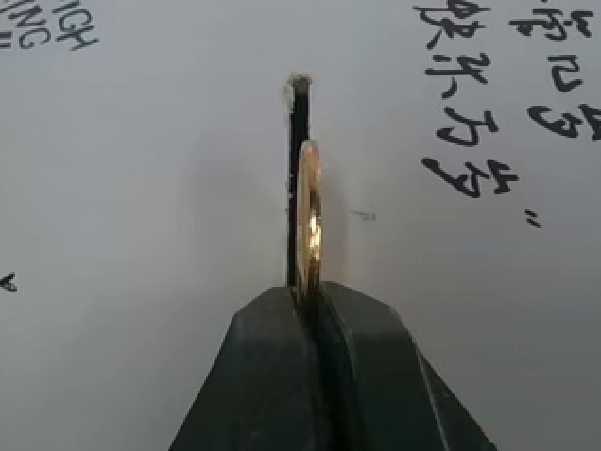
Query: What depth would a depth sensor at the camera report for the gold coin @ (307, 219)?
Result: about 101mm
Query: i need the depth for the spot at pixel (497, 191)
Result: about 120mm
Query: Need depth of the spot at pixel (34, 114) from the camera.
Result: about 135mm
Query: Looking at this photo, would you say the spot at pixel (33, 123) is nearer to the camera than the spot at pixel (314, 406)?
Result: nope
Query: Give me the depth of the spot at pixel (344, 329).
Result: about 79mm
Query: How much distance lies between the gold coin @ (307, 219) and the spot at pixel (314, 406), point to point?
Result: about 37mm
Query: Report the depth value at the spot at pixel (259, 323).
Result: about 82mm
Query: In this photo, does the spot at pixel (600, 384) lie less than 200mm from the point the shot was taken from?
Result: yep
